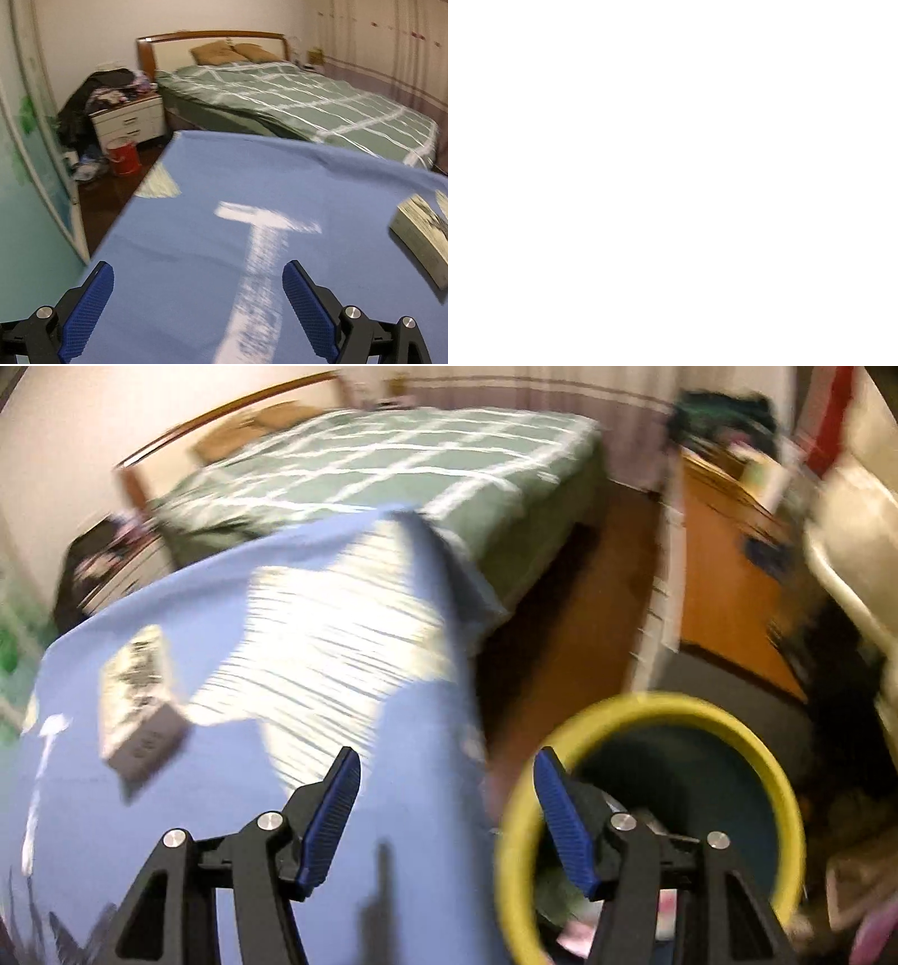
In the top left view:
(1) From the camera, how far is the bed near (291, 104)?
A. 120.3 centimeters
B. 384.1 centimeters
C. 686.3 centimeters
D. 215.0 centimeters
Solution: A
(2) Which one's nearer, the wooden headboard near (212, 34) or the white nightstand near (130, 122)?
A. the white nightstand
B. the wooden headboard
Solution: A
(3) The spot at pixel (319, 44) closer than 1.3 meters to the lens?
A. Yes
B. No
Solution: B
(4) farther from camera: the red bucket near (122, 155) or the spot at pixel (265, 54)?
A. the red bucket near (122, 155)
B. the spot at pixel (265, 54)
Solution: B
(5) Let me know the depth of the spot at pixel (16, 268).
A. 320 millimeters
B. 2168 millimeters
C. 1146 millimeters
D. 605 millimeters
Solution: A
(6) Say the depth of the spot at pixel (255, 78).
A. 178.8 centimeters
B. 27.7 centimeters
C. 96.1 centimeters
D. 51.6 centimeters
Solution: A
